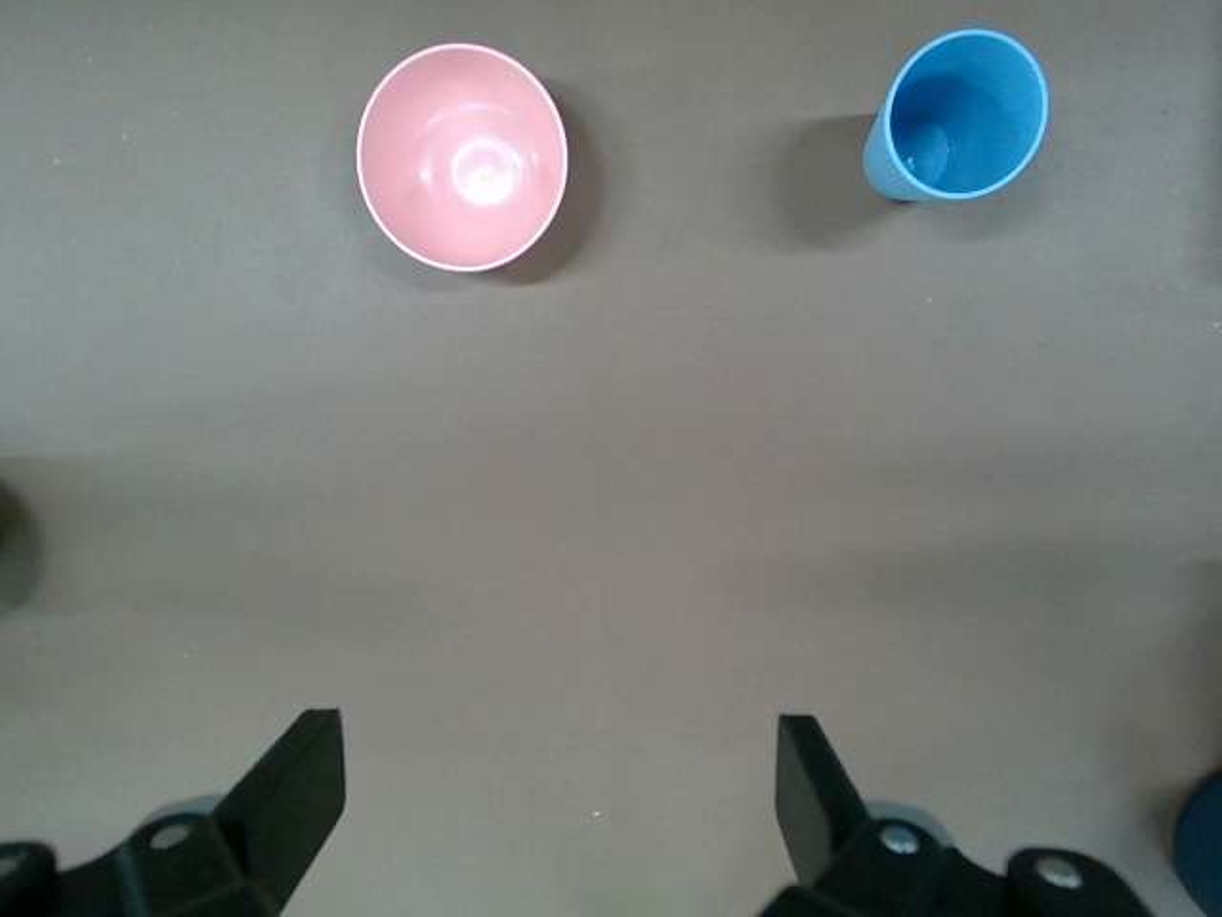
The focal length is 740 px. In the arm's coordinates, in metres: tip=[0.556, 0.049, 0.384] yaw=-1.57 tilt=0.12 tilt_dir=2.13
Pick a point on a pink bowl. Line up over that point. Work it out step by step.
Pink bowl: pixel (461, 142)
Where the gripper would land: (647, 450)
Error right in the picture: about -0.125 m
Error up in the picture: about 0.213 m
Picture right, in the arm's axes = (cos(yaw), sin(yaw)) = (cos(-1.57), sin(-1.57)) = (0.001, -1.000)
Picture up, in the arm's axes = (-sin(yaw), cos(yaw)) = (1.000, 0.001)
Move = error right * picture right + error up * picture up = -0.125 * (0.001, -1.000) + 0.213 * (1.000, 0.001) = (0.213, 0.125) m
New position = tip + move = (0.556, 0.049) + (0.213, 0.125) = (0.769, 0.174) m
Distance to move = sqrt(0.213^2 + 0.125^2) = 0.247 m
Lined up before the move (within 0.02 m)? 0.247 >= 0.02, so no
